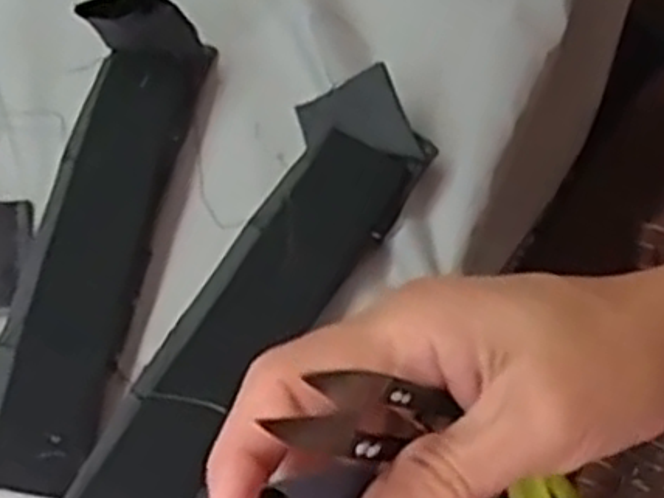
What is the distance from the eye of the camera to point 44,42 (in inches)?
18.23

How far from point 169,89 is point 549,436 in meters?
0.259

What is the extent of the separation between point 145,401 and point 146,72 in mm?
138

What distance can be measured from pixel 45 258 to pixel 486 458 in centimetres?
24.1

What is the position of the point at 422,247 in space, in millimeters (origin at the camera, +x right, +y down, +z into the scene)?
(38, -1, 407)

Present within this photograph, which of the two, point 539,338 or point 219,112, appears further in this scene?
point 219,112

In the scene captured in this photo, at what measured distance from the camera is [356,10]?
1.462 ft

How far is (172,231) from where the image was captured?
423 mm

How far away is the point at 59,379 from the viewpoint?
40.2cm

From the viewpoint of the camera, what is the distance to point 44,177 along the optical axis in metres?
0.440

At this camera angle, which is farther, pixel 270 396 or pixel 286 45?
pixel 286 45

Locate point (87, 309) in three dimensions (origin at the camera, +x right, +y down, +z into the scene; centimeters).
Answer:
(-9.6, 2.4, 40.8)

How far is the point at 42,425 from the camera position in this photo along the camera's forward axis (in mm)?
398

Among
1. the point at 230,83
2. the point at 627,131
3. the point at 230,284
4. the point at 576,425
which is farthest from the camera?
the point at 627,131

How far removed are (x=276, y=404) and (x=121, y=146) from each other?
0.218m

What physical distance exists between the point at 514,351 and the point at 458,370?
0.015m

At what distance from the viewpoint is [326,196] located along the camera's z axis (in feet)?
1.326

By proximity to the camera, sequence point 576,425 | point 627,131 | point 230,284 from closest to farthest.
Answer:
point 576,425
point 230,284
point 627,131

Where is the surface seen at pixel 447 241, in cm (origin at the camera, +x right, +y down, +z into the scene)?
(4.9, -0.3, 40.8)

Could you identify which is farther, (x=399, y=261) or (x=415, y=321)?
(x=399, y=261)

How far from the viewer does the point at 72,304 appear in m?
0.408

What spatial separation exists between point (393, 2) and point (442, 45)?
0.031m

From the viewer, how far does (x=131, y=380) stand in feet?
1.310
